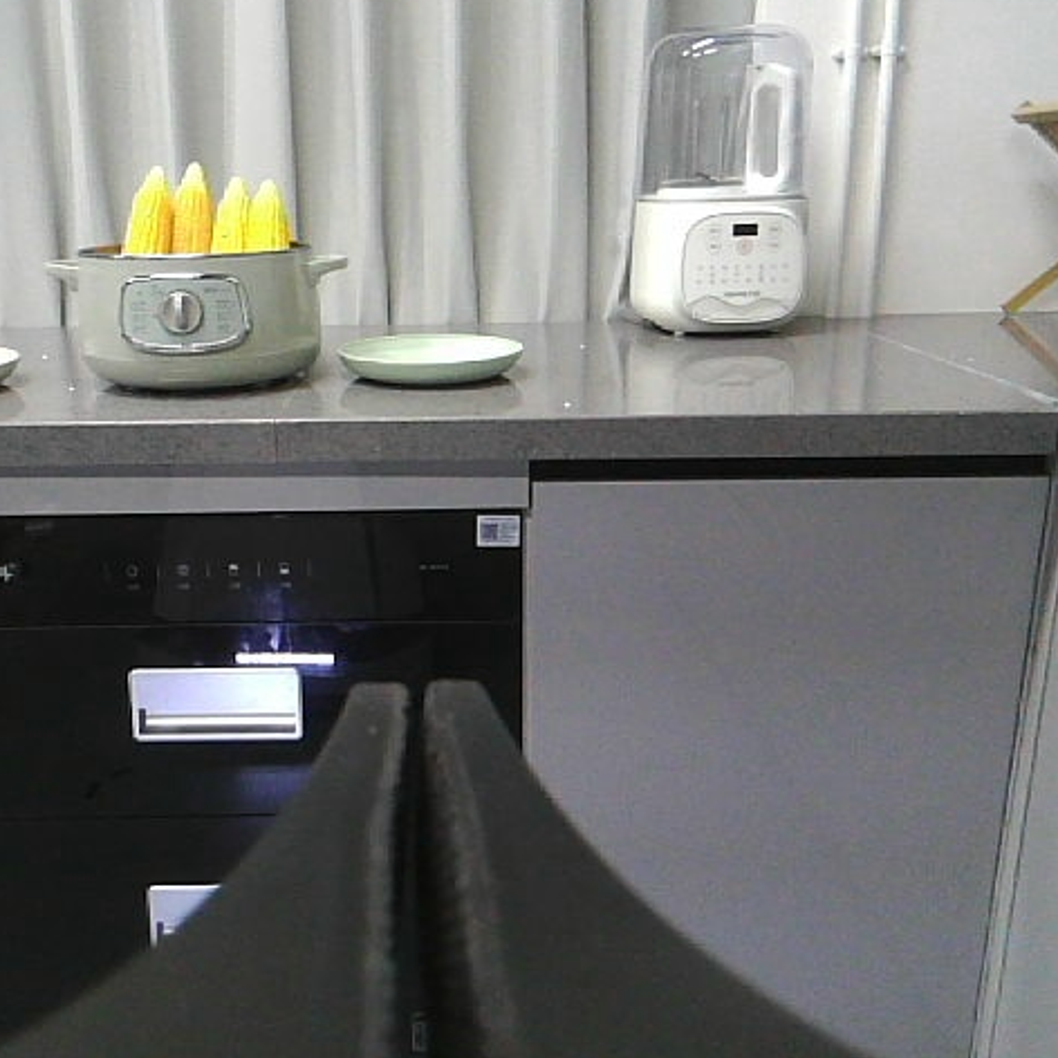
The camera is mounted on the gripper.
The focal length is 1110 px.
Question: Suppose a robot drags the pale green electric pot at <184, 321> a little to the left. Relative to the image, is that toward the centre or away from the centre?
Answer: away from the centre

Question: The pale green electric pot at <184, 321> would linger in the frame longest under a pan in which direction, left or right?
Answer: left

